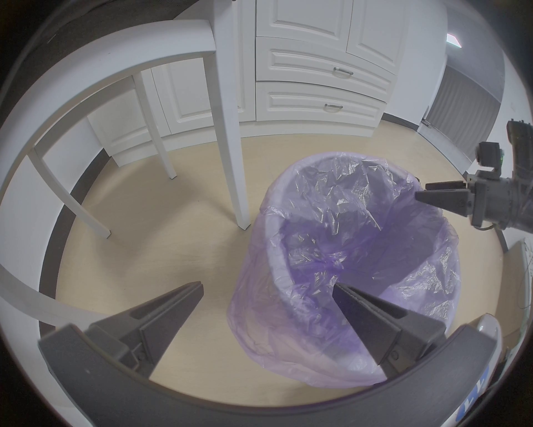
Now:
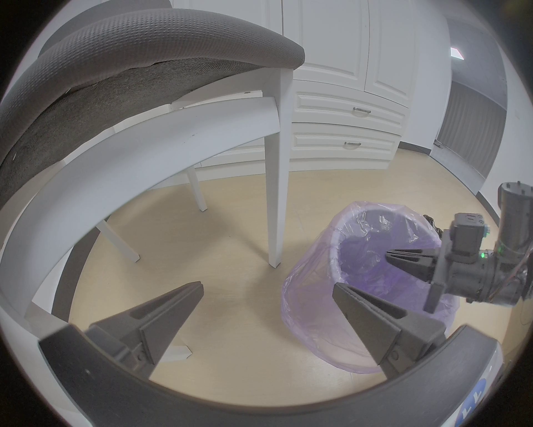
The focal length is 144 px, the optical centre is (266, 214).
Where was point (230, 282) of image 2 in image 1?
[197, 247]
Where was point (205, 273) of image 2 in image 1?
[172, 240]
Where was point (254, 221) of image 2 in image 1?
[224, 183]
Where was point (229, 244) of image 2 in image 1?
[197, 208]
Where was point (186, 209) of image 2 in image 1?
[155, 178]
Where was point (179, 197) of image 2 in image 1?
[149, 168]
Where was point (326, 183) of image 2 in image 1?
[305, 146]
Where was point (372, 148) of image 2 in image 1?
[354, 112]
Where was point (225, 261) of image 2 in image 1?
[193, 226]
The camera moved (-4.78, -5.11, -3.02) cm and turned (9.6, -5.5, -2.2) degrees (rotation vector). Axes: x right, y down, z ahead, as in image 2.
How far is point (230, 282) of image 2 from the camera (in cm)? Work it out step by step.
Same point in image 1: (197, 247)
Lens distortion: too large to triangulate
Depth by eye ~ 36.3 cm
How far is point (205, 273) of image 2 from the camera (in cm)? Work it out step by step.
Same point in image 1: (172, 240)
Lens distortion: too large to triangulate
Depth by eye ~ 38.0 cm
